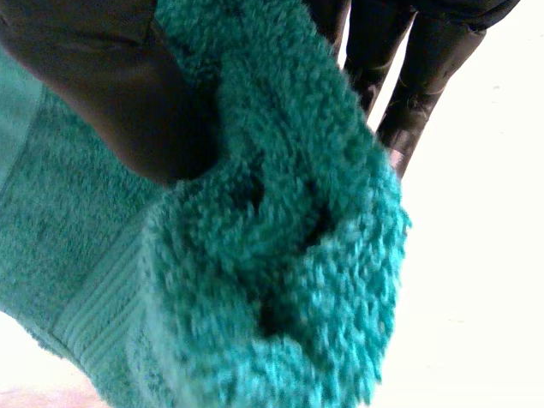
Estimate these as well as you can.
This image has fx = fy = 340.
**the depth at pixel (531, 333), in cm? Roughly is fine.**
48 cm.

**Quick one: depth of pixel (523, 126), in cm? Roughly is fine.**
52 cm.

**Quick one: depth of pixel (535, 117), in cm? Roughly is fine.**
53 cm.

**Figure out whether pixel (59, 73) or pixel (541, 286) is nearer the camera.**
Pixel (59, 73).

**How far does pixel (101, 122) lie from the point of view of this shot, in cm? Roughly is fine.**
18 cm.

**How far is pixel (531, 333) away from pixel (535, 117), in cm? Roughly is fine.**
32 cm.

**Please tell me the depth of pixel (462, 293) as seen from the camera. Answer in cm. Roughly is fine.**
48 cm.

